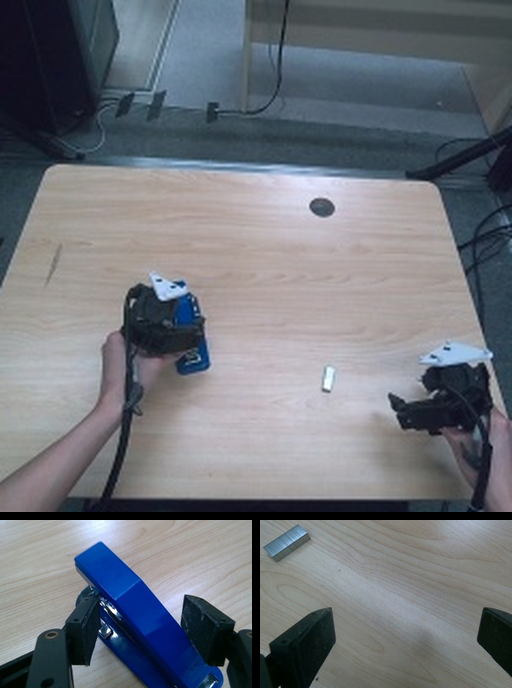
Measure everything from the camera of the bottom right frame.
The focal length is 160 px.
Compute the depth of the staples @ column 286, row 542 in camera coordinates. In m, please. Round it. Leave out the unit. 0.13
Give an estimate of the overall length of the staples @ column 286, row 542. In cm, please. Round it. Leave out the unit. 4
